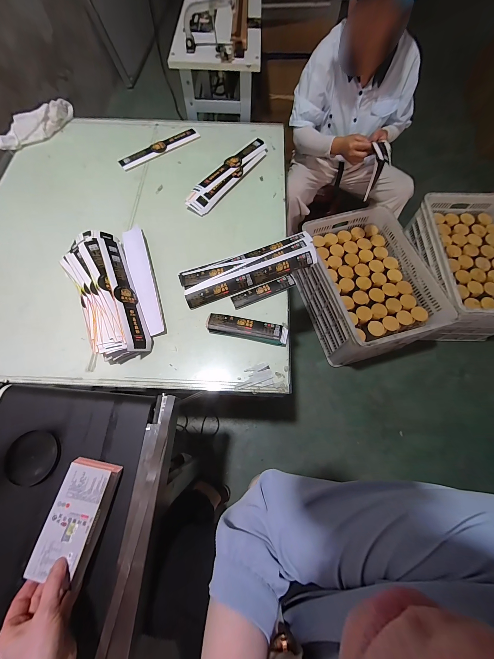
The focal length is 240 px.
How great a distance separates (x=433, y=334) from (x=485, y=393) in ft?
1.124

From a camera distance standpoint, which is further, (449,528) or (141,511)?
(141,511)

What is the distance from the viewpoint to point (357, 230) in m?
1.154

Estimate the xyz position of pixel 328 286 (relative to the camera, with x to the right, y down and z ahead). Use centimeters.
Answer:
(32.9, -17.3, 97.7)

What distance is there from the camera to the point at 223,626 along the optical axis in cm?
21.4

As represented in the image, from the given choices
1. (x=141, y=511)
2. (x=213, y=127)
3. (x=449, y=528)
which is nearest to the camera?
(x=449, y=528)

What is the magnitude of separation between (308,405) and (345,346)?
318 mm

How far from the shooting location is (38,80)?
4.098 feet

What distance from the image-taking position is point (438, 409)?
1.133m

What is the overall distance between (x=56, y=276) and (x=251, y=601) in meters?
0.820

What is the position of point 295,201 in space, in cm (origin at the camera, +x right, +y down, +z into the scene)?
(20.5, -53.7, 102.1)

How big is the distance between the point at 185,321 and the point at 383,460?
39.82 inches

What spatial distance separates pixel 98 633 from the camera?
0.364 m

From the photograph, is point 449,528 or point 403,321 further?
point 403,321

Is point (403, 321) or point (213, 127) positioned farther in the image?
point (403, 321)

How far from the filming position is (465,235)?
3.697 feet

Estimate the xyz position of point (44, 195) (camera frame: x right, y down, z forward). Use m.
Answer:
(-0.632, -0.418, 0.762)

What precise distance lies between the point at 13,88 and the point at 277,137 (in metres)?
1.297

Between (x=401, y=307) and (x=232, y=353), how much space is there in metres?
0.810

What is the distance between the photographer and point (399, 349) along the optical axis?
4.011ft

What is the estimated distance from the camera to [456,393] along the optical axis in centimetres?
116.4

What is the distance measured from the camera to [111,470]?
1.388 ft

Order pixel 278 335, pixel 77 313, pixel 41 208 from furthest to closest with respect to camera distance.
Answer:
1. pixel 41 208
2. pixel 77 313
3. pixel 278 335
